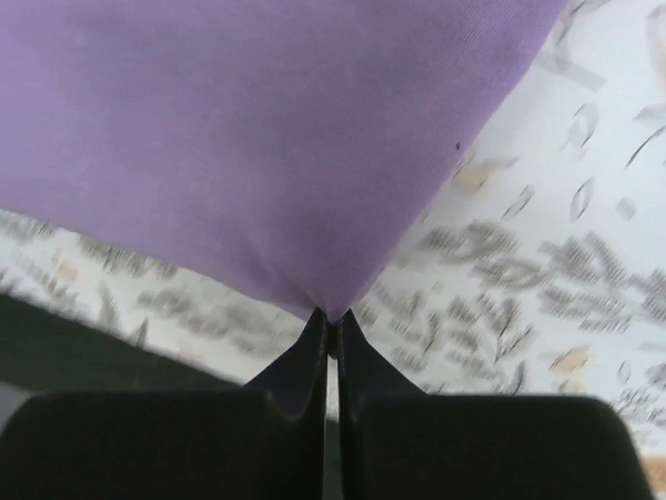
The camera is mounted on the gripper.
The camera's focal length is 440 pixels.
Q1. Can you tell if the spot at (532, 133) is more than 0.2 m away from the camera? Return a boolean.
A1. false

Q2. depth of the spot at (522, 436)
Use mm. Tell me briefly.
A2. The spot at (522, 436) is at a depth of 31 mm.

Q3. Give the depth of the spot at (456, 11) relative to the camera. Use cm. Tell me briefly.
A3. The spot at (456, 11) appears at a camera distance of 10.2 cm.

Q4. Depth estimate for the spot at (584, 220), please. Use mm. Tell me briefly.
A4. Looking through the camera, the spot at (584, 220) is about 138 mm away.

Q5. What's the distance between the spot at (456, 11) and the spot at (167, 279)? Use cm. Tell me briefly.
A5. distance from the spot at (456, 11) to the spot at (167, 279) is roughly 15.9 cm

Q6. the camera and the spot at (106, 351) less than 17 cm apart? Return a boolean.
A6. false

